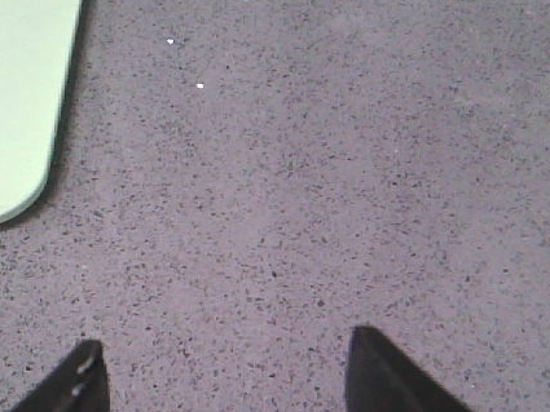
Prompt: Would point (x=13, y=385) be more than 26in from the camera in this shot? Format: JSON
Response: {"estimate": false}

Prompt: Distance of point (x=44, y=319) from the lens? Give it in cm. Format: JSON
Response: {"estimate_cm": 29.5}

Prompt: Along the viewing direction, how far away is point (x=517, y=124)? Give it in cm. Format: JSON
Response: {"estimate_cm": 38.9}

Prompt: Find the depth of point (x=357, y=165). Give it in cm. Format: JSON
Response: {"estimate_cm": 36.4}

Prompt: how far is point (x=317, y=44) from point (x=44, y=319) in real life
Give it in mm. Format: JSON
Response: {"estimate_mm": 250}

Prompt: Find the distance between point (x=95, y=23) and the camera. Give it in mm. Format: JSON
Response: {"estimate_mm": 431}

